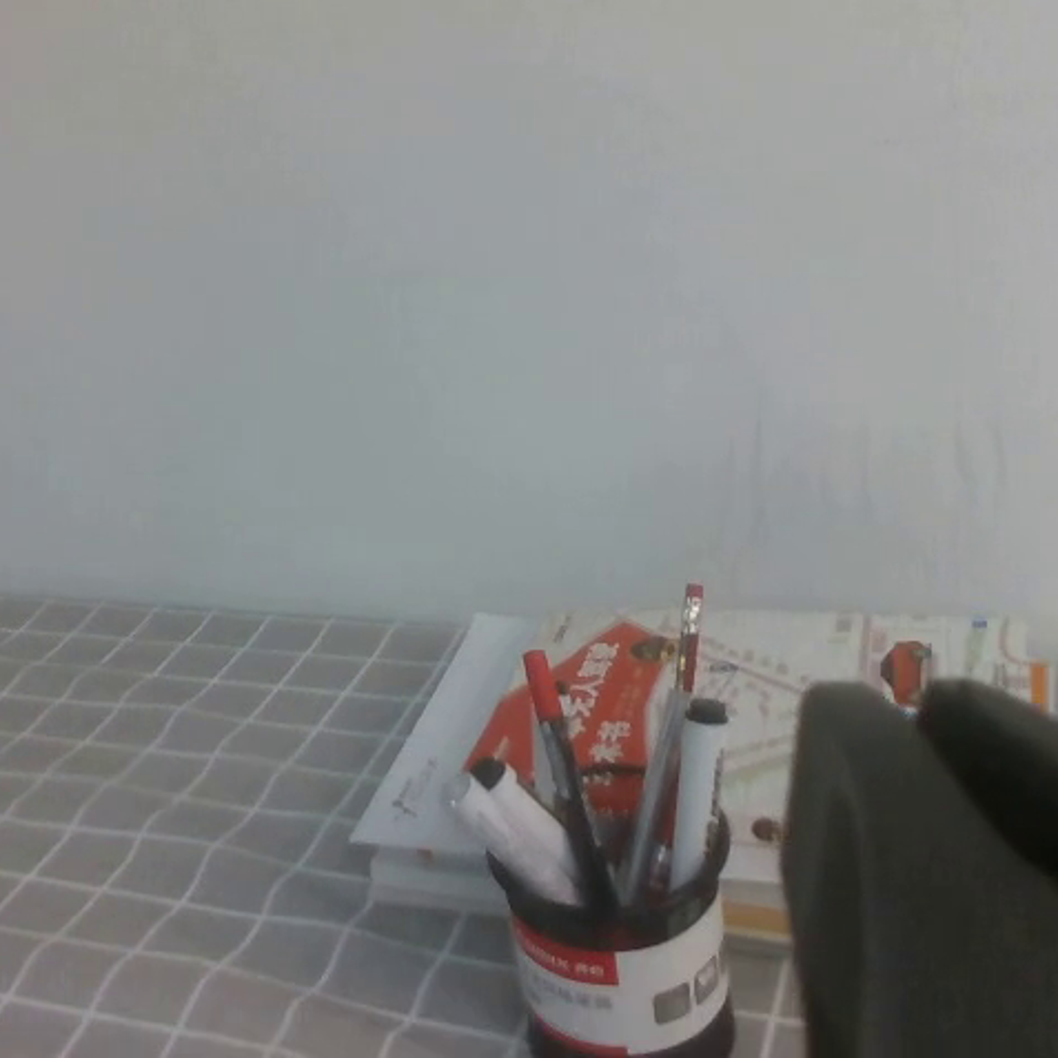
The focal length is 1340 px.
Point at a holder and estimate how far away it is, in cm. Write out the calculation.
Pixel: (626, 985)
Endpoints: (519, 975), (721, 936)
Size in pixels = √((721 − 519)² + (975 − 936)²) = 206 px
Actual size ≈ 7.7 cm
Depth = focal length × actual size ÷ size in pixels = 1340 × 7.7 ÷ 206 = 50.1 cm
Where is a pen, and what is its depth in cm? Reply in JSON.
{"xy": [582, 835], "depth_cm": 48.3}
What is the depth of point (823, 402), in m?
0.702
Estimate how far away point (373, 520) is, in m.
0.854
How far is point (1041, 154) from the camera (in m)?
0.604
